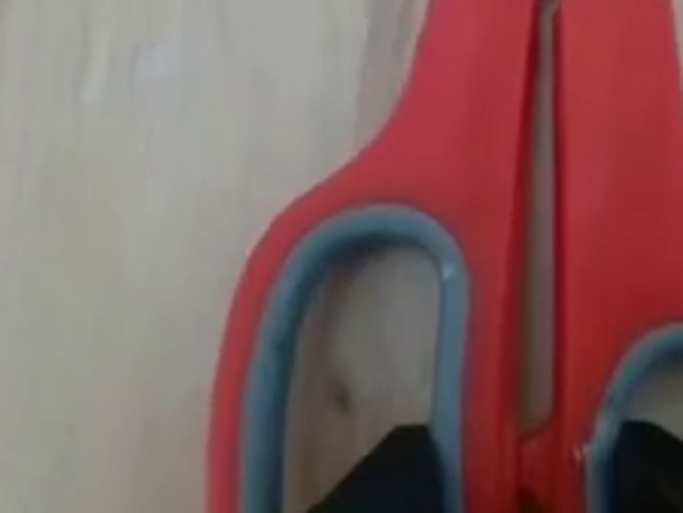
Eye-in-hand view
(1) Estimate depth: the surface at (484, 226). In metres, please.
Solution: 0.100 meters
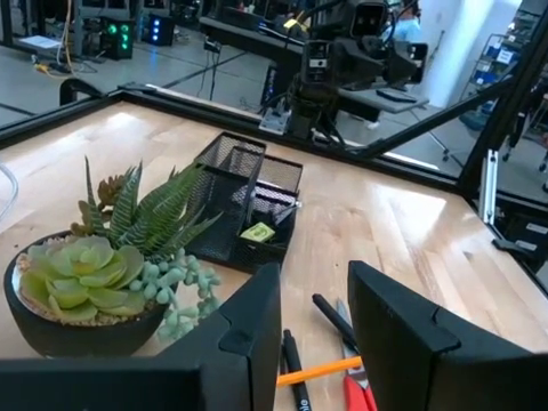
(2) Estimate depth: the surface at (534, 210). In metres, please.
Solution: 0.740 meters
